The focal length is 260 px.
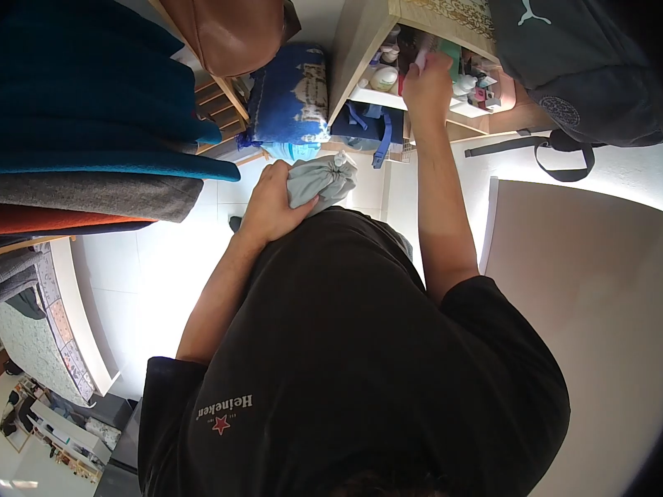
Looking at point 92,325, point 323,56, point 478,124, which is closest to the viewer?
point 478,124

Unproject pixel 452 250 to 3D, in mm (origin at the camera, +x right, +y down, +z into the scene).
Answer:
(177, 1, 342)

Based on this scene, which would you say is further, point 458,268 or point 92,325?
point 92,325

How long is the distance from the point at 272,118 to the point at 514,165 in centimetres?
65.1

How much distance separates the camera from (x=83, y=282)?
1137 mm

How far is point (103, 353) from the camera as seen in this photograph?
1296mm

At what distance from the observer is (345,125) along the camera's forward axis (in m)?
0.724

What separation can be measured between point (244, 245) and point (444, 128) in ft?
1.183

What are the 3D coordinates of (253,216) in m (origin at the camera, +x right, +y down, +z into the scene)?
(-0.121, -0.052, 0.385)

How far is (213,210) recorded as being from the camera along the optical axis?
4.212 ft

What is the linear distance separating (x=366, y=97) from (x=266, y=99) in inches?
14.46

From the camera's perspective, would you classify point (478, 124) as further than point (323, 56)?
No

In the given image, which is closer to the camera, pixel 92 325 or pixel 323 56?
pixel 323 56

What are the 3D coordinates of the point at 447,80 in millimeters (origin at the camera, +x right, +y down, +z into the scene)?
(184, -259, 300)

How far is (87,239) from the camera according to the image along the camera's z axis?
1.128m

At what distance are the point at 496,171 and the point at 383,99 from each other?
0.328m

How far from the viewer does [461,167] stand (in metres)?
0.640

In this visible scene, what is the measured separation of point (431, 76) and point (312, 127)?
0.455 m

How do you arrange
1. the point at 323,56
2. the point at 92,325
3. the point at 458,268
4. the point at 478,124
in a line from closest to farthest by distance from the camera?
1. the point at 458,268
2. the point at 478,124
3. the point at 323,56
4. the point at 92,325

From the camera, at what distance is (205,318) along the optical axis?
1.099ft

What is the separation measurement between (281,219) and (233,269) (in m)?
0.106

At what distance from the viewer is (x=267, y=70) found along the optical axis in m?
0.632

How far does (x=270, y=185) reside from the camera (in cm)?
37.3
